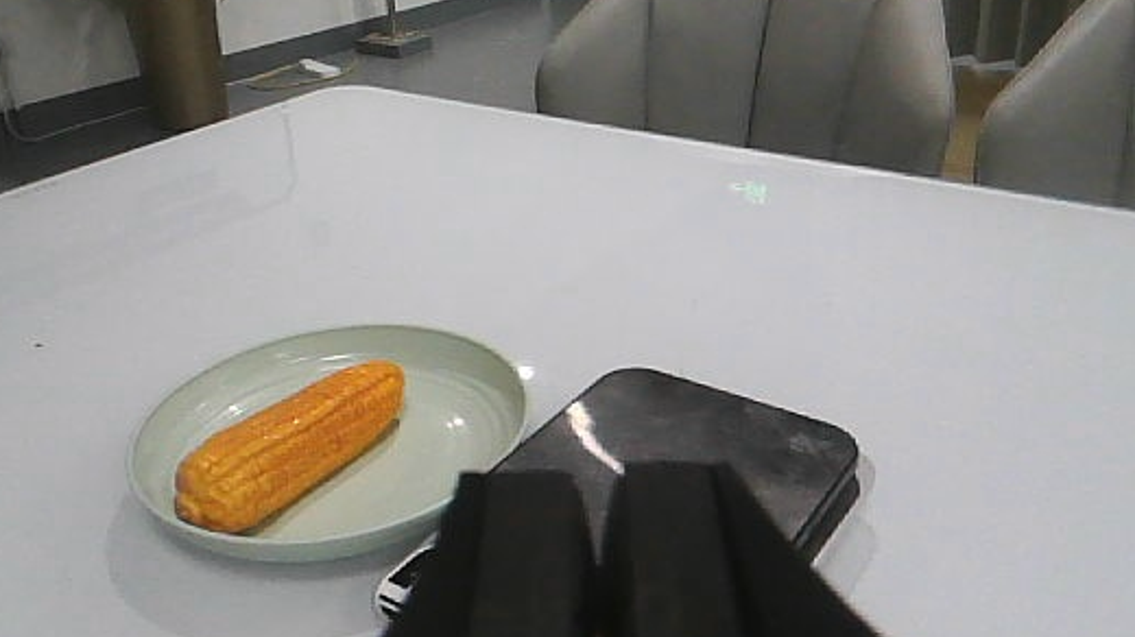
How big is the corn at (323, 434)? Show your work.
Actual span ≈ 12.5 cm
Edges: (178, 509), (403, 394)
Span in pixels = √((403 − 178)² + (509 − 394)²) = 253 px
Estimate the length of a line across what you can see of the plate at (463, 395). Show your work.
Actual span ≈ 19.1 cm
Edges: (130, 484), (523, 405)
Span in pixels = √((523 − 130)² + (484 − 405)²) = 401 px
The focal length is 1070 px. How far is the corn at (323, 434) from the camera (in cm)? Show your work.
Depth = focal length × actual span ÷ span in pixels = 1070 × 12.5 ÷ 253 = 52.9 cm
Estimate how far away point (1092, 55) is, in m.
1.041
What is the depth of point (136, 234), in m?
0.852
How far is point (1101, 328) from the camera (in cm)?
66.0
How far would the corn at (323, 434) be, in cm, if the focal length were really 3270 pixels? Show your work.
Depth = focal length × actual span ÷ span in pixels = 3270 × 12.5 ÷ 253 = 161.6 cm
